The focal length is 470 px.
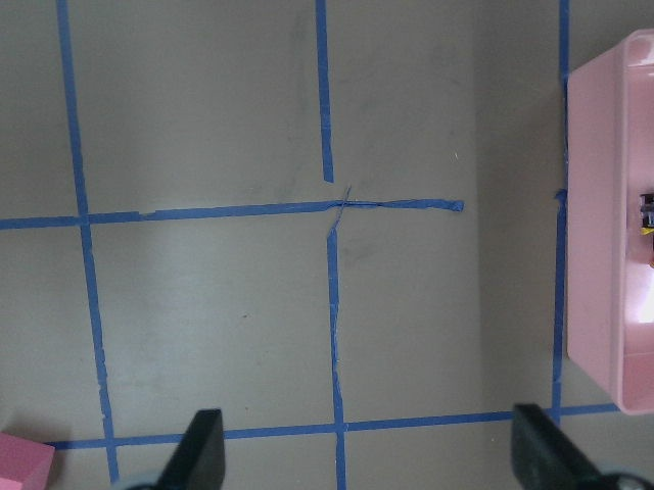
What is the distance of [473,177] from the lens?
473 mm

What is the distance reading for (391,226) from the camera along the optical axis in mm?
477

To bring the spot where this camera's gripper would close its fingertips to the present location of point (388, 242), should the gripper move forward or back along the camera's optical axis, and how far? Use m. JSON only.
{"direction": "forward", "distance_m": 0.319}

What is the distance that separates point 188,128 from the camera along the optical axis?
0.457m

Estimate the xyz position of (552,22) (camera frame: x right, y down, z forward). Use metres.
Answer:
(0.215, -0.215, 0.454)

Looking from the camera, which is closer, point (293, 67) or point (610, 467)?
point (293, 67)

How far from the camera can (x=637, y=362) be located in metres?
0.494

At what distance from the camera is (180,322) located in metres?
0.483

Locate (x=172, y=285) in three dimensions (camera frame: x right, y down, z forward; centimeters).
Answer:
(-15.7, 3.9, 47.8)

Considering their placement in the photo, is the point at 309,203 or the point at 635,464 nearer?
the point at 309,203

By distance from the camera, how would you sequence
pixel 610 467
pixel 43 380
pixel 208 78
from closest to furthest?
pixel 208 78 → pixel 43 380 → pixel 610 467

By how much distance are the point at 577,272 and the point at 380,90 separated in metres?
0.263

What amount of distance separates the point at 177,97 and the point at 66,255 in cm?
19.1

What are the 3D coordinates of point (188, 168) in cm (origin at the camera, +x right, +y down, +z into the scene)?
(-13.6, -7.6, 46.2)

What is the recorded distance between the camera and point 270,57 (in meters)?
0.450

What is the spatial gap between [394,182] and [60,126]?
0.326 meters

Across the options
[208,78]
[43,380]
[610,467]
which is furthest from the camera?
[610,467]

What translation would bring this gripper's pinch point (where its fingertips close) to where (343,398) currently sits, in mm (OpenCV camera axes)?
(4, 103, 341)

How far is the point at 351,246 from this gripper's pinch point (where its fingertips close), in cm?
32.4

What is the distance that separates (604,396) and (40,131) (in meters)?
0.639

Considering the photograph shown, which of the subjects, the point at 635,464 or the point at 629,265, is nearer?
the point at 629,265

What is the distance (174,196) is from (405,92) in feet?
0.809

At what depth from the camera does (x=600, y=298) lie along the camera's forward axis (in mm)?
426

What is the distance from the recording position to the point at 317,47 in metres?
0.450

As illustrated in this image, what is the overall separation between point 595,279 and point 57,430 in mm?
555

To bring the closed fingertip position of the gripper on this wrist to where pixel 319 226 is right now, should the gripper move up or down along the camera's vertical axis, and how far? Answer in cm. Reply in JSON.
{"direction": "up", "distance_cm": 7.8}

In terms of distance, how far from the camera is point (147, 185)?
46.3 cm
